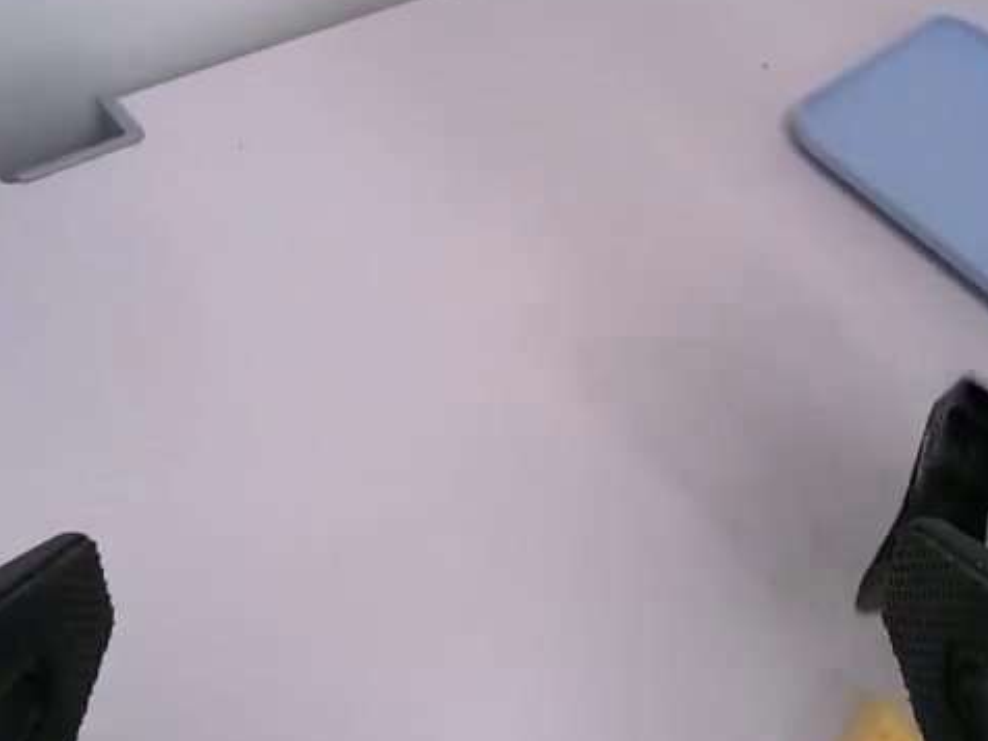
Centering the claw on the yellow block @ 872,727 means moving it 0.134 m right and 0.197 m down.
